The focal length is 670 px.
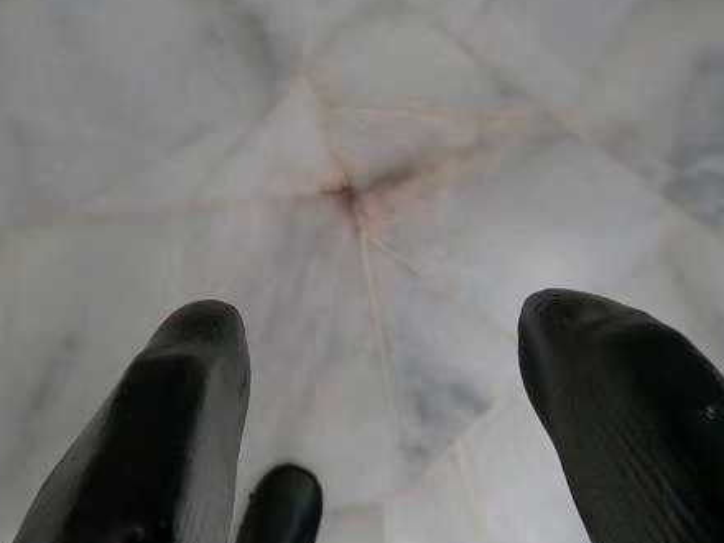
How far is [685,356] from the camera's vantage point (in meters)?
0.074

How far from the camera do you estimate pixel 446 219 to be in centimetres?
72.6

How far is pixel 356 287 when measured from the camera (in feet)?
2.300

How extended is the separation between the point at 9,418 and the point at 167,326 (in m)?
0.657

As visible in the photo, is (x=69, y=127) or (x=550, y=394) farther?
(x=69, y=127)

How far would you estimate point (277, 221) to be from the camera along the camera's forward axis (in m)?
0.705

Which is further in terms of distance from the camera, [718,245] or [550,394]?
[718,245]

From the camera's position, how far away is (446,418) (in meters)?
0.688

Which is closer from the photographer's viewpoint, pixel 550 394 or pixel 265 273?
pixel 550 394

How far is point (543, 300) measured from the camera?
10.2 centimetres

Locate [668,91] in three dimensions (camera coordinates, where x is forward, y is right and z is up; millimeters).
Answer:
(815, 360, 212)

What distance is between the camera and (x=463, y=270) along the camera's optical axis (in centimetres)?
71.7

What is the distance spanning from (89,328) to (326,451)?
0.270 meters

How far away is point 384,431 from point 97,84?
1.569 ft

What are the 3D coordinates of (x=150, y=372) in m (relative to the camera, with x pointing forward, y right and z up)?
(0.071, -0.023, -0.011)

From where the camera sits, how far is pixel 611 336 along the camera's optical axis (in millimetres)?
80

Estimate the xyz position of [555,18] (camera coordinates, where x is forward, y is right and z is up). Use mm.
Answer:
(811, 228, 299)

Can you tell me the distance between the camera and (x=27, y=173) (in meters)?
0.685

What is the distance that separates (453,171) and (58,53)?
451 mm

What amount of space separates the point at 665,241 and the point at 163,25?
0.601 meters

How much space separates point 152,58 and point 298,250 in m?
0.269
